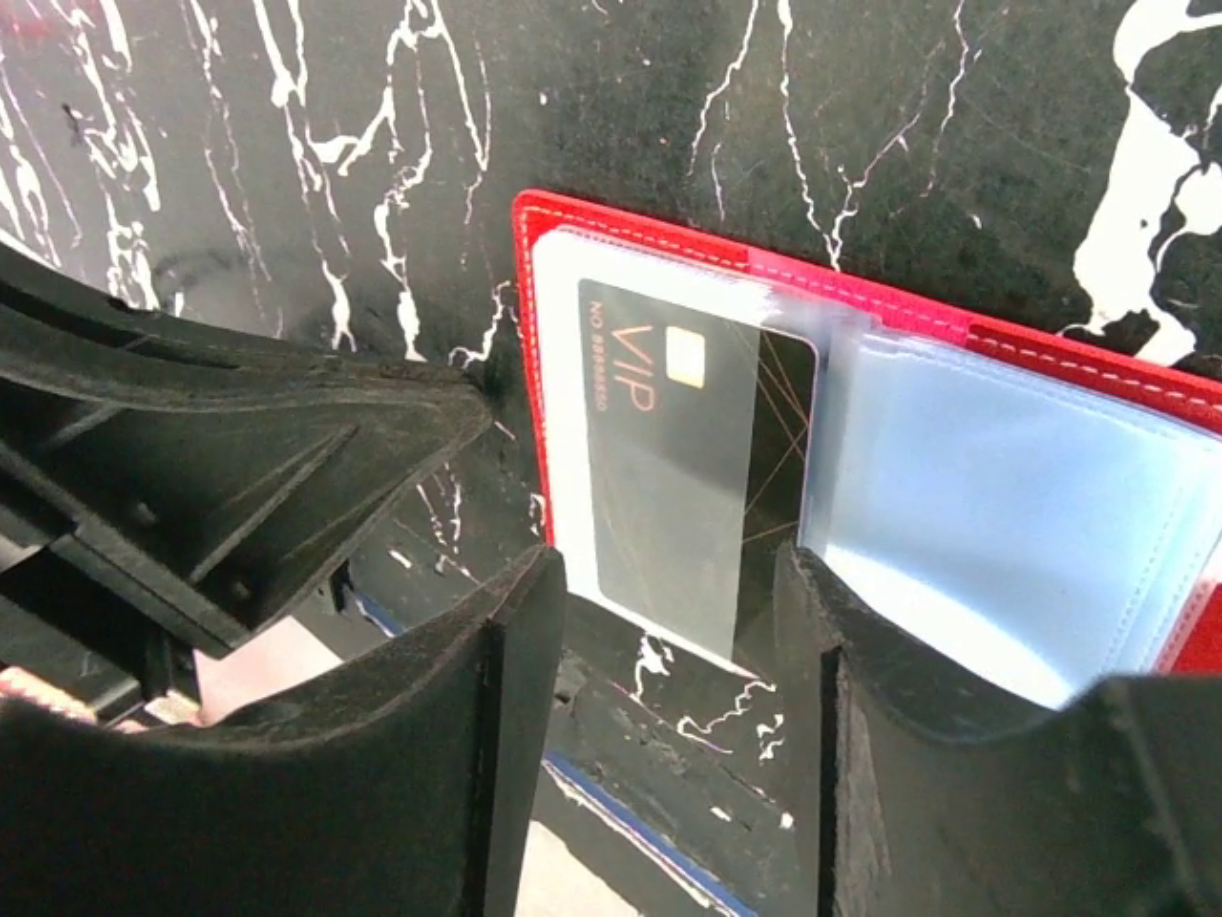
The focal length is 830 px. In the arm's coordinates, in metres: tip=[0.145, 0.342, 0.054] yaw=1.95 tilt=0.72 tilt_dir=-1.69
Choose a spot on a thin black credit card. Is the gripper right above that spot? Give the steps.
Thin black credit card: at (671, 449)
Going straight down, the gripper lands at: (744, 501)
Gap right in the image ≈ -0.018 m
Gap up in the image ≈ 0.006 m
Image right, in the arm's axes = (cos(yaw), sin(yaw)) = (cos(1.95), sin(1.95)) = (-0.370, 0.929)
Image up, in the arm's axes = (-sin(yaw), cos(yaw)) = (-0.929, -0.370)
Move = gap right × image right + gap up × image up = -0.018 × (-0.370, 0.929) + 0.006 × (-0.929, -0.370) = (0.001, -0.019) m
New position = tip + move = (0.145, 0.342) + (0.001, -0.019) = (0.146, 0.323) m
Length of the move = √(0.001² + (-0.019)²) = 0.019 m
Lined up (within 0.02 m)? 0.019 < 0.02, so yes
